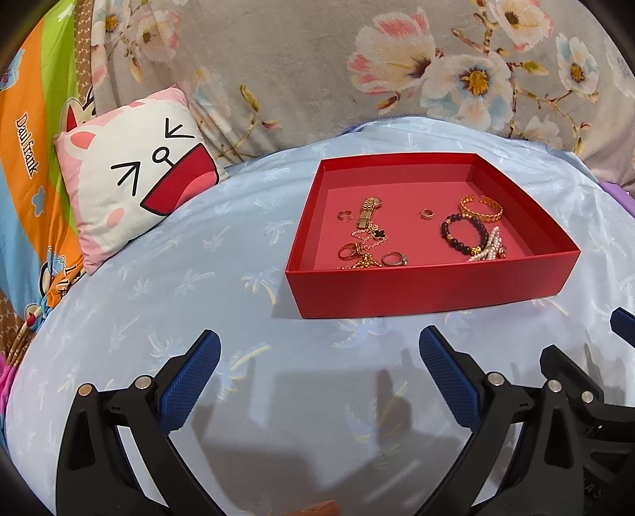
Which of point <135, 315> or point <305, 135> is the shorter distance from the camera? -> point <135, 315>
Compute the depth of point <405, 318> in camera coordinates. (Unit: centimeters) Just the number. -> 16.7
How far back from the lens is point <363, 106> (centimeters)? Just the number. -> 42.6
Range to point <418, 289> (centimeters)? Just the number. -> 15.0
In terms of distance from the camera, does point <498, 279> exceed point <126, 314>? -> nope
